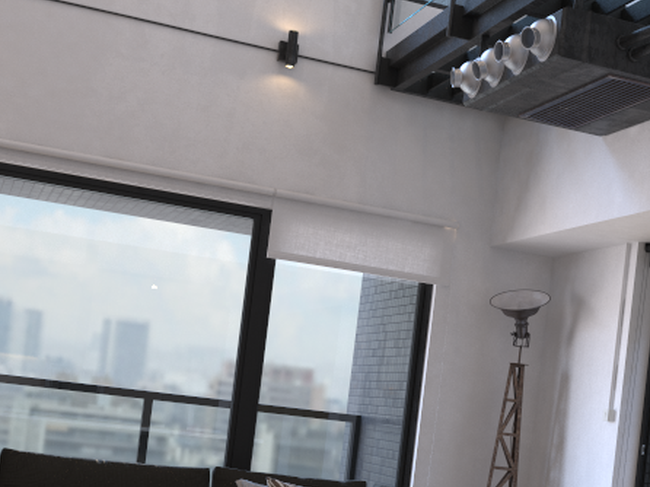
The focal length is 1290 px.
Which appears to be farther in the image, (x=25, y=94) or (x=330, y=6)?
(x=330, y=6)

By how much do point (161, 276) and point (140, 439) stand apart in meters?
0.84

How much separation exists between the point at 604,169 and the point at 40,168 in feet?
9.05

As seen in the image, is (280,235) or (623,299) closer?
(623,299)

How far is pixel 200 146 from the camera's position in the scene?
22.5ft

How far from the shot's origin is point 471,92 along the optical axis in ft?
19.0

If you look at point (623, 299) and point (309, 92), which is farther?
point (309, 92)

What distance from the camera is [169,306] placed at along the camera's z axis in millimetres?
6809

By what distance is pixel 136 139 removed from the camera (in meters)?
6.76

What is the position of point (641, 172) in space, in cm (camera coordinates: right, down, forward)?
(140, -32, 565)

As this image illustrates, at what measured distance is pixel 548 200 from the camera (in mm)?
6567

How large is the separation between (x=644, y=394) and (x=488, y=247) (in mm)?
1355

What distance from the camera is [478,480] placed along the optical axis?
23.3 feet

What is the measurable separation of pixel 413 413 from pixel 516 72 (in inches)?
94.6

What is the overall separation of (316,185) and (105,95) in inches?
45.3

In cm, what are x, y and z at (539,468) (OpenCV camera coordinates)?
(119, 125, 704)

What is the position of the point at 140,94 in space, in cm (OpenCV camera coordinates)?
(-91, -74, 679)

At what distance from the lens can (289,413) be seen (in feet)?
22.7

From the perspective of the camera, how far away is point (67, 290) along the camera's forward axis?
21.9 feet

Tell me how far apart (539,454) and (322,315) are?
1435 millimetres

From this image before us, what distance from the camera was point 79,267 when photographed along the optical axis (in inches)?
264
